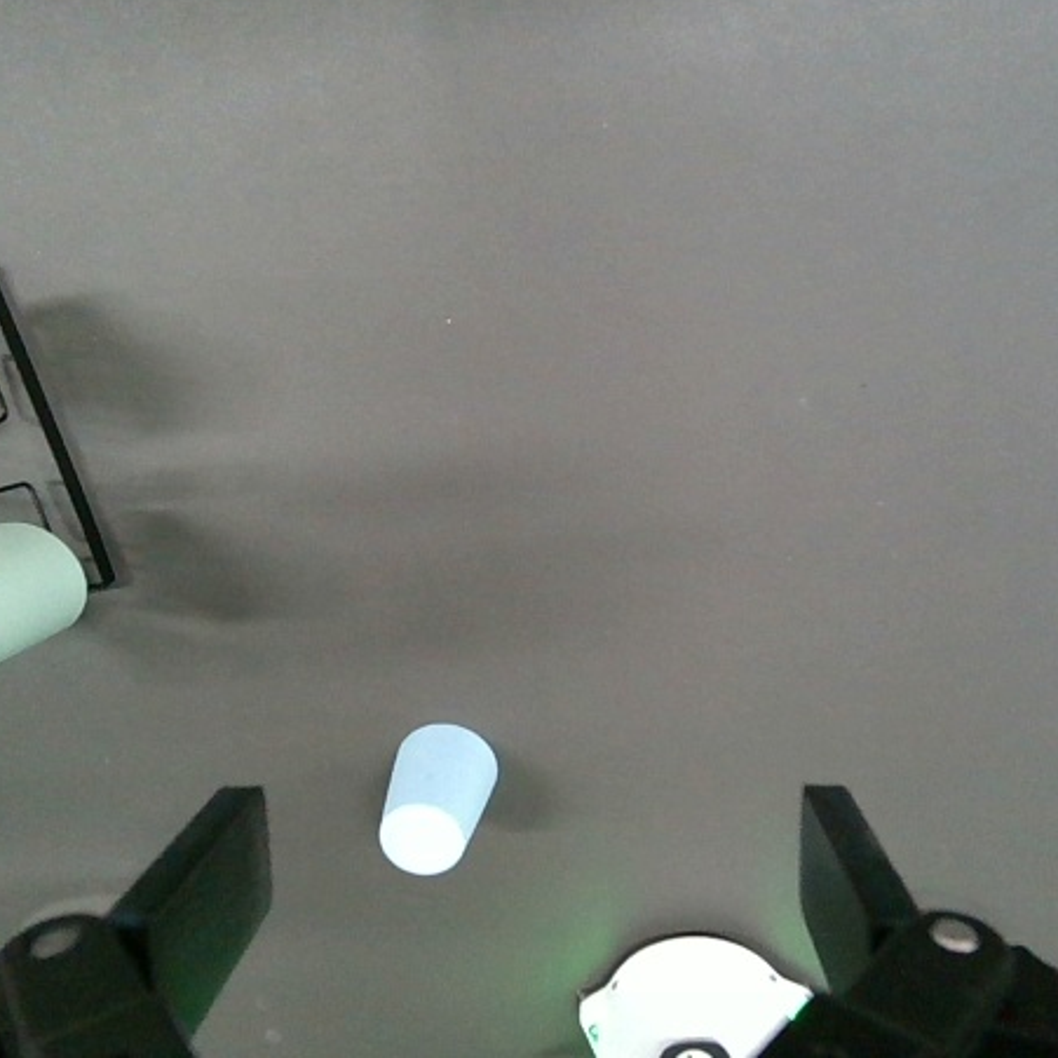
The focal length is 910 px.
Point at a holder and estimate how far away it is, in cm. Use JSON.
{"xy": [36, 437], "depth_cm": 60.7}
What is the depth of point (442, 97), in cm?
52.1
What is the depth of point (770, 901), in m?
0.701
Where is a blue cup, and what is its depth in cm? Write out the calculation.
Location: (439, 798)
Opposite edges: (411, 874), (461, 725)
Size in pixels = √((461 - 411)² + (874 - 725)²) = 157 px
Real size ≈ 11.1 cm
Distance from the camera = focal length × real size / size in pixels = 910 × 11.1 / 157 = 64.3 cm
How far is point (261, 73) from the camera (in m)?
0.522
